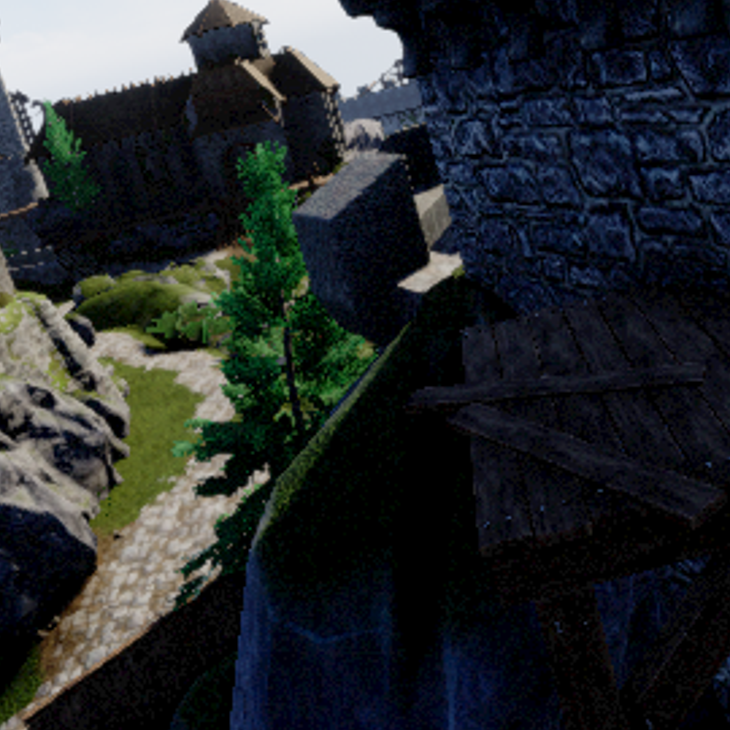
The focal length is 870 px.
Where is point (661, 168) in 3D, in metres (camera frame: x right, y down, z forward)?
(2.25, -1.47, 6.21)

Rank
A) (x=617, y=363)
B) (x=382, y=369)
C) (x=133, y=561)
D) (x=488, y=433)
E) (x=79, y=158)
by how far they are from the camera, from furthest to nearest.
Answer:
(x=79, y=158)
(x=133, y=561)
(x=382, y=369)
(x=617, y=363)
(x=488, y=433)

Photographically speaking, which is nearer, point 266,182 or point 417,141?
point 417,141

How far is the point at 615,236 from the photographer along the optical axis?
707cm

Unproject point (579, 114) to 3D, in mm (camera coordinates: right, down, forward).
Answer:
(1776, -2058, 6793)

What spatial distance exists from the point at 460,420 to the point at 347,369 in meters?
14.3

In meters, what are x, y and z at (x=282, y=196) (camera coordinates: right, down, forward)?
(-1.61, -3.42, 17.49)

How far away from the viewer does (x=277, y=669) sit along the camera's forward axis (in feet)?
24.8

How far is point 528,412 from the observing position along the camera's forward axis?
5.45 m

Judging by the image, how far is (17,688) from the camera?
2241 cm

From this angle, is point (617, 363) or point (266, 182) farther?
point (266, 182)

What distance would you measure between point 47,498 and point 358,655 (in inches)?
694

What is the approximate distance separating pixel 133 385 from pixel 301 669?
95.1 feet

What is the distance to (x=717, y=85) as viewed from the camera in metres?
5.35

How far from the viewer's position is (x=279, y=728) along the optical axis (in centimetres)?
757

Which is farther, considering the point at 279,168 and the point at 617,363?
the point at 279,168

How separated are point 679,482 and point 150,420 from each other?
2844cm

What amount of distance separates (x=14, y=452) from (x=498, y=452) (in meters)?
21.5

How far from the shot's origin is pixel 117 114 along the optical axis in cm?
6409

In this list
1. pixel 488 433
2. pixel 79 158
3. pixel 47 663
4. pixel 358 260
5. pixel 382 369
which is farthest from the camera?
pixel 79 158

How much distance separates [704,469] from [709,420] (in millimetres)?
479

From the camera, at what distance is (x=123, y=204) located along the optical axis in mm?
66043

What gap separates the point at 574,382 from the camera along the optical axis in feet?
18.2
